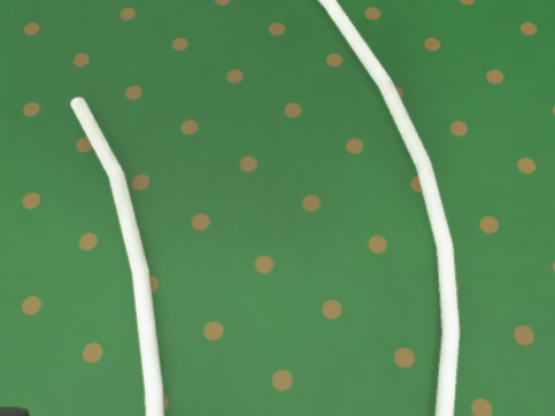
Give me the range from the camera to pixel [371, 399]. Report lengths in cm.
16.9 cm

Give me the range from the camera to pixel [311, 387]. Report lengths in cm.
17.1 cm

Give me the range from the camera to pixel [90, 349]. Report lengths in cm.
18.1 cm

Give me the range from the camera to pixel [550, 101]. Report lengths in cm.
20.3 cm

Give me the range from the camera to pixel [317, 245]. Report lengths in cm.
18.8 cm

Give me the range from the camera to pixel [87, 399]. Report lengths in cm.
17.5 cm

